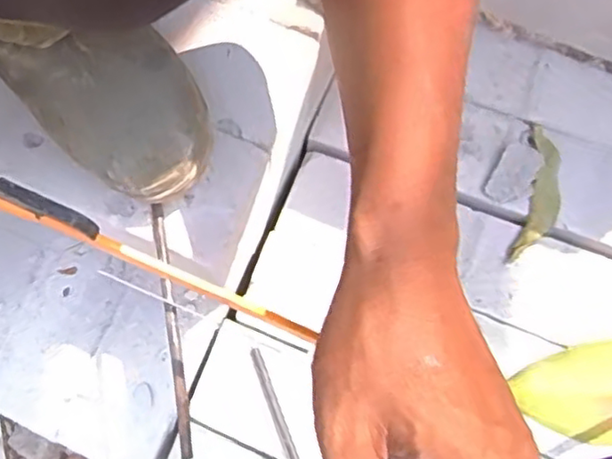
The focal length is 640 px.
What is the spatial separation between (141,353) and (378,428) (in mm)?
414

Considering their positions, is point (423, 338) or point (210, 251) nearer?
point (423, 338)

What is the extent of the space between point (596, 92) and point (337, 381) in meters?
0.560

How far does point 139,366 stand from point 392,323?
416 mm

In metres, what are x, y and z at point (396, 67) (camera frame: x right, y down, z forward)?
(0.035, -0.067, 0.269)

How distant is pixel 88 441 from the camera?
596mm

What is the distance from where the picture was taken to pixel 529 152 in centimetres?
68.4

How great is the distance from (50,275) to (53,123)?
0.286 meters

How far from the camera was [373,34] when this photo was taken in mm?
278

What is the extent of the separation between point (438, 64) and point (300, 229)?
1.370 ft

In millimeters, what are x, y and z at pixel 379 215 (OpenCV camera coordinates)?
(27, -6, 267)

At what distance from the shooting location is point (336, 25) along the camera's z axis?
0.302 m

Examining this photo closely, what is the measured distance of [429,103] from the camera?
0.881 ft

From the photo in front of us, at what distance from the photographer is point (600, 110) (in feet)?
2.299

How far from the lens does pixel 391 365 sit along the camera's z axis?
25.2cm

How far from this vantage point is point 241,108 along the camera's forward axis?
47.7cm

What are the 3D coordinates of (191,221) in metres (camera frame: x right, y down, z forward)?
(-0.084, -0.006, 0.452)

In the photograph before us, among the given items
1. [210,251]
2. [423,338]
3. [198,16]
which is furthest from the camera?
[198,16]

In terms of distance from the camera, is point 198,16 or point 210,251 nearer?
point 210,251

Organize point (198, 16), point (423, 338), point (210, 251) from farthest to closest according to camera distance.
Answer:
point (198, 16), point (210, 251), point (423, 338)

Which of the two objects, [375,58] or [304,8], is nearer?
[375,58]

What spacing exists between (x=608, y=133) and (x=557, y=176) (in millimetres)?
74

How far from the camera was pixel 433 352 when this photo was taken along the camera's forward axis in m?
0.256
